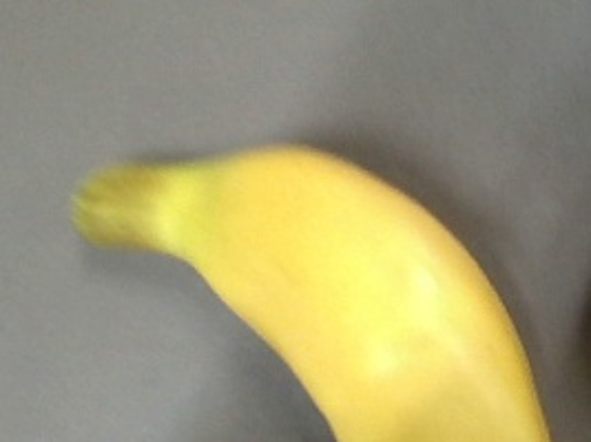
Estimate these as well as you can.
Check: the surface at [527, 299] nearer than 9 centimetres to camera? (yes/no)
No
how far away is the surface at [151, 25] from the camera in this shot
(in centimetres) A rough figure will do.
20 centimetres.
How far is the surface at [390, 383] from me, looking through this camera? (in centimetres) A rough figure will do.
It's 15 centimetres away.
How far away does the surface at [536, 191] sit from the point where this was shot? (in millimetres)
Estimated at 174 millimetres.
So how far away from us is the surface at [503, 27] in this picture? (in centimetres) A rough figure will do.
Looks like 18 centimetres.
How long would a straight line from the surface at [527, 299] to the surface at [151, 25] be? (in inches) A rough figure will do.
approx 4 inches
